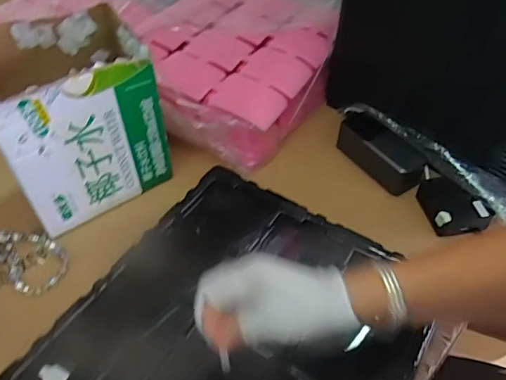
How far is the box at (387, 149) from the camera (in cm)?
67.2
